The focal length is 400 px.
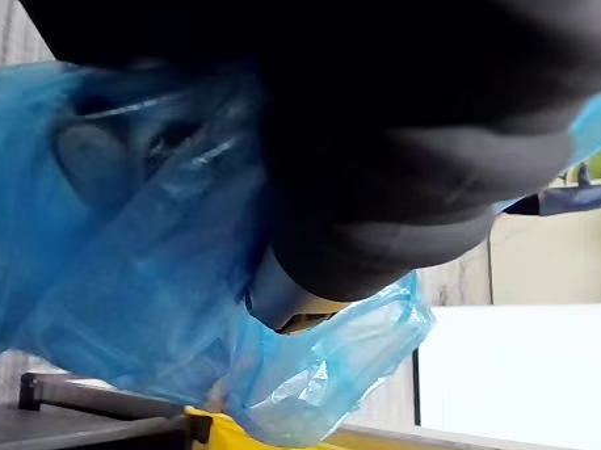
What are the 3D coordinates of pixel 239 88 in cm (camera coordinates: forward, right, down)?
(9.5, -1.4, -3.2)

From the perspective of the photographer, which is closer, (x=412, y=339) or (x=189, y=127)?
(x=189, y=127)

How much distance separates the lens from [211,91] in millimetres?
96

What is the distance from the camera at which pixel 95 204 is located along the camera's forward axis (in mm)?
110

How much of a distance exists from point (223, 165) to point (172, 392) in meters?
0.083

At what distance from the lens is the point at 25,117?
0.109 metres

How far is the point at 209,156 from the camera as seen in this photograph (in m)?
0.100

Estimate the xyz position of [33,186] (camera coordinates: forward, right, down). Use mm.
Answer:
(112, -77, -11)

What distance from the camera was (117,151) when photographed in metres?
0.103

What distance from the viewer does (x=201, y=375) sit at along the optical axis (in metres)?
0.128

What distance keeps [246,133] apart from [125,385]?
0.095m

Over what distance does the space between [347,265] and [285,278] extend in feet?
0.081

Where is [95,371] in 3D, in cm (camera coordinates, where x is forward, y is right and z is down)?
(12.7, -6.9, 4.9)

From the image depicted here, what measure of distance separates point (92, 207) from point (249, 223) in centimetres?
4.5

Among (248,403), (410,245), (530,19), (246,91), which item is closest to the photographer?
(530,19)

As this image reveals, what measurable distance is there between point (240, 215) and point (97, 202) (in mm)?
41

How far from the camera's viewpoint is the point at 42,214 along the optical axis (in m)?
0.114

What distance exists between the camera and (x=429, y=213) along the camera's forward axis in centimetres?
6.3

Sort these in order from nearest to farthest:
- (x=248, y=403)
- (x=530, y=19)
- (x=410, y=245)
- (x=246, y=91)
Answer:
(x=530, y=19) → (x=410, y=245) → (x=246, y=91) → (x=248, y=403)

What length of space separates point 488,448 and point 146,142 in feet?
0.927

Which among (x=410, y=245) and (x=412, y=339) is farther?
(x=412, y=339)

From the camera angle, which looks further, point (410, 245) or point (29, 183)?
point (29, 183)

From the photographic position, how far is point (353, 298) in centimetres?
9.0
